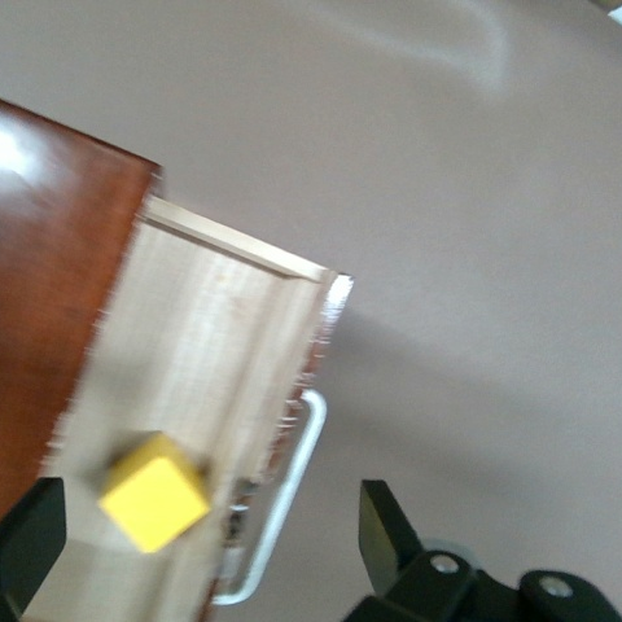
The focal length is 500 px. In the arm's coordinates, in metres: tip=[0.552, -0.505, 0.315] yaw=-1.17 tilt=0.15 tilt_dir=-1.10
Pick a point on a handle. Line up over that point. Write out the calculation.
Handle: pixel (280, 507)
Going straight down, the gripper lands at: (189, 382)
Offset right in the image ≈ 0.062 m
Offset up in the image ≈ -0.090 m
Image right, in the arm's axes = (cos(yaw), sin(yaw)) = (cos(-1.17), sin(-1.17)) = (0.390, -0.921)
Image up, in the arm's axes = (-sin(yaw), cos(yaw)) = (0.921, 0.390)
Move = offset right · image right + offset up · image up = 0.062 · (0.390, -0.921) + (-0.090) · (0.921, 0.390) = (-0.059, -0.092) m
Target = tip + move = (0.552, -0.505) + (-0.059, -0.092) = (0.493, -0.597) m
Distance to move = √((-0.059)² + (-0.092)²) = 0.109 m
Lined up before the move (within 0.02 m)? 0.109 ≥ 0.02, so no
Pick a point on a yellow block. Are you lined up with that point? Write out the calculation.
Yellow block: pixel (156, 493)
Going straight down, the gripper lands at: (189, 382)
Offset right in the image ≈ -0.025 m
Offset up in the image ≈ -0.064 m
Image right, in the arm's axes = (cos(yaw), sin(yaw)) = (cos(-1.17), sin(-1.17)) = (0.390, -0.921)
Image up, in the arm's axes = (-sin(yaw), cos(yaw)) = (0.921, 0.390)
Move = offset right · image right + offset up · image up = -0.025 · (0.390, -0.921) + (-0.064) · (0.921, 0.390) = (-0.069, -0.002) m
Target = tip + move = (0.552, -0.505) + (-0.069, -0.002) = (0.483, -0.507) m
Distance to move = √((-0.069)² + (-0.002)²) = 0.069 m
Lined up (within 0.02 m)? 0.069 ≥ 0.02, so no
